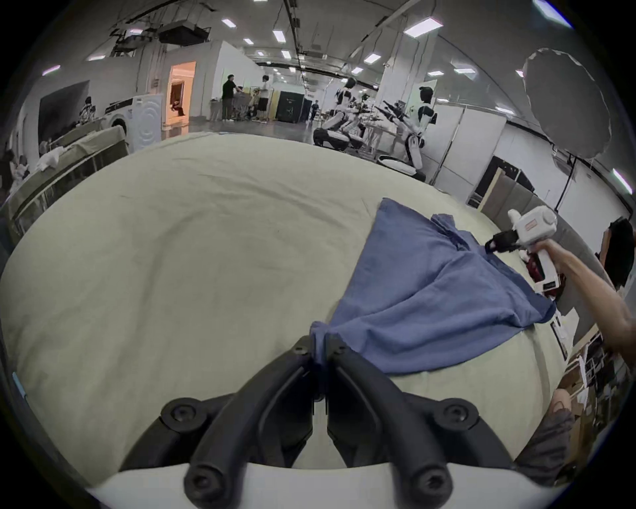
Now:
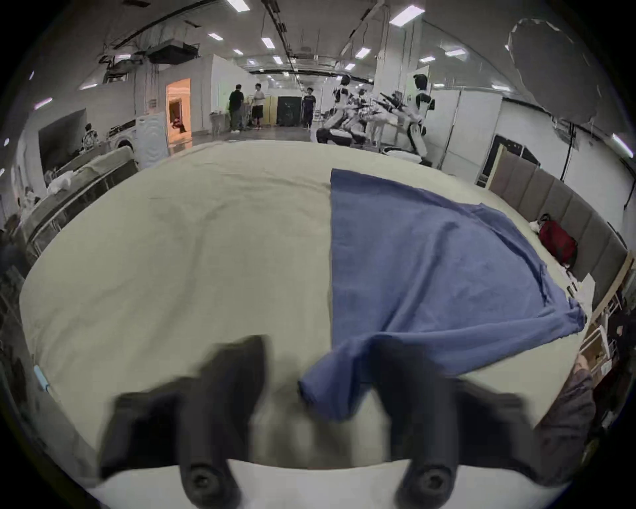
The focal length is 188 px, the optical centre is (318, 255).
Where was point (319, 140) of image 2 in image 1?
[315, 141]
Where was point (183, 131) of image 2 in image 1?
[181, 114]
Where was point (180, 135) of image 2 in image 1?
[178, 118]
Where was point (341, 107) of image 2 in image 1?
[342, 109]
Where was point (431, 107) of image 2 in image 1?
[433, 121]
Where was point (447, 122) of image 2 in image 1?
[446, 137]
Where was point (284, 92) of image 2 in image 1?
[287, 87]
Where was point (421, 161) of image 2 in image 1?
[415, 174]
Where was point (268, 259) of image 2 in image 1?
[223, 300]
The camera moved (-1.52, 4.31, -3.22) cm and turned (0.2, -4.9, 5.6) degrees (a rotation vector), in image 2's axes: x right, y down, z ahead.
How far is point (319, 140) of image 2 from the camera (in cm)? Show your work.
Same point in image 1: (315, 141)
Lens distortion: too large to triangulate
Estimated depth ≈ 322.6 cm
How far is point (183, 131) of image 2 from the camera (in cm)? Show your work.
Same point in image 1: (181, 114)
Lens distortion: too large to triangulate
Estimated depth ≈ 472.8 cm
